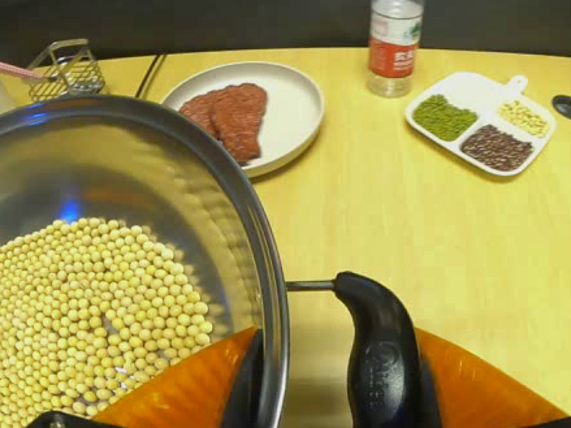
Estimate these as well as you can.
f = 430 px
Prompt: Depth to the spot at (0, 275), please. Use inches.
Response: 8 inches.

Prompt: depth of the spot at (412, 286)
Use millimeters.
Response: 346 millimeters.

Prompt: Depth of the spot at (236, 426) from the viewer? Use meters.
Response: 0.09 meters.

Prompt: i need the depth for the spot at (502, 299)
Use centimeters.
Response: 32 centimeters.

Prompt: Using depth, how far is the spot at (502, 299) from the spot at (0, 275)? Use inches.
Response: 15 inches.

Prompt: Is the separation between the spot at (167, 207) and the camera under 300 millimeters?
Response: Yes.

